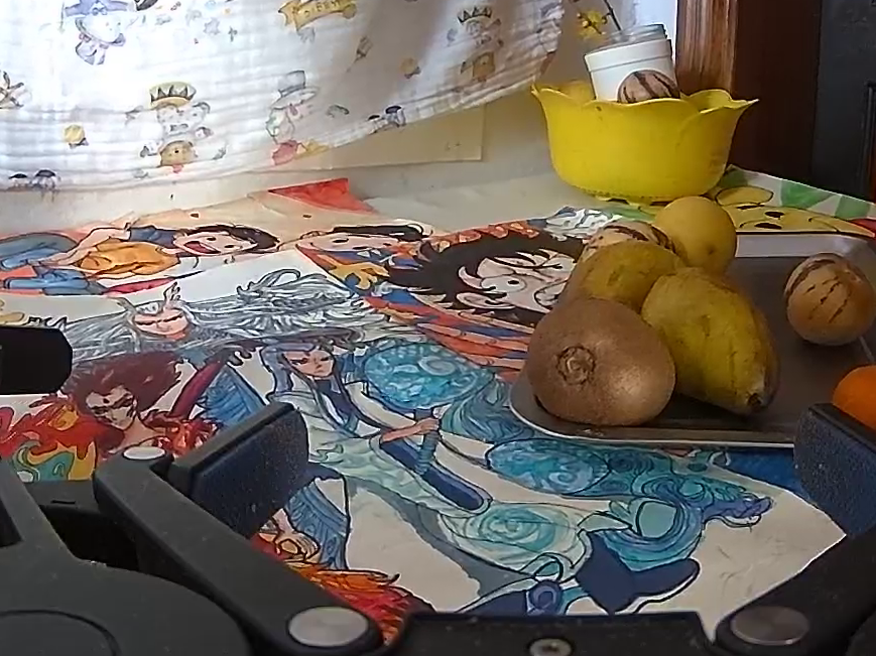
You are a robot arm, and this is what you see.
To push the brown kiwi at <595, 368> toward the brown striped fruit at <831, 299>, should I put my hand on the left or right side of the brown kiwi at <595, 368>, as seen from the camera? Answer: left
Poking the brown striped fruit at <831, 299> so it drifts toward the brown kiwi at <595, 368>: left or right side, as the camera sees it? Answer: right
